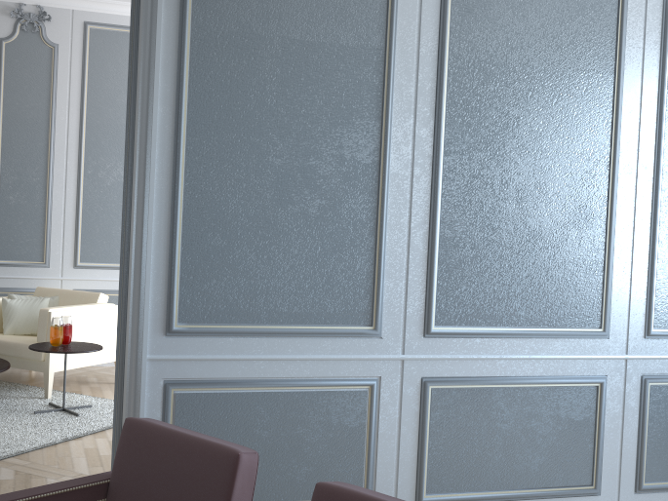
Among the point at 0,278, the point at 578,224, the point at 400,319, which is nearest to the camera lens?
the point at 400,319

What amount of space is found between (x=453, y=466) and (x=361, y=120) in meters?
1.41

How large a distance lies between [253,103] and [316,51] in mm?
314

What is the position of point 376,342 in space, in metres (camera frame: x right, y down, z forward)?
(0.16, 0.35, 3.31)

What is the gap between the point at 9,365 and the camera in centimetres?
506

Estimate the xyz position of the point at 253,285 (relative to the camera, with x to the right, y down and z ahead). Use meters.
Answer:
(-0.29, 0.13, 3.14)

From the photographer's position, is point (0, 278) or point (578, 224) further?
point (0, 278)

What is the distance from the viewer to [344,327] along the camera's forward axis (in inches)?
128

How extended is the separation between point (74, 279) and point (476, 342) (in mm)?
3883

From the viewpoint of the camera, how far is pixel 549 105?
352cm

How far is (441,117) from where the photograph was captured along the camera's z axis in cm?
334

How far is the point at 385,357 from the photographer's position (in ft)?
10.9

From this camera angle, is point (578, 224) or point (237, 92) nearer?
point (237, 92)

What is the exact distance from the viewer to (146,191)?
9.84ft

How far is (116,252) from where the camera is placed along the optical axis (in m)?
6.52

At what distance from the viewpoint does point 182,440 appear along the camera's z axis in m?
2.11

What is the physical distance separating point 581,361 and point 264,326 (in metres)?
1.37

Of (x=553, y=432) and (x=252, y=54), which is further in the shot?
(x=553, y=432)

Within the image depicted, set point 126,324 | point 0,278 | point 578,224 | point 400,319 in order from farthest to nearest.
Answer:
1. point 0,278
2. point 578,224
3. point 400,319
4. point 126,324

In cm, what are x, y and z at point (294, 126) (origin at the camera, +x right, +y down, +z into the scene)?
(-15, -46, 316)

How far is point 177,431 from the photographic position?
2146 millimetres

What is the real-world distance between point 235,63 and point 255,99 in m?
0.14

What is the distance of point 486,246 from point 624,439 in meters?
1.06
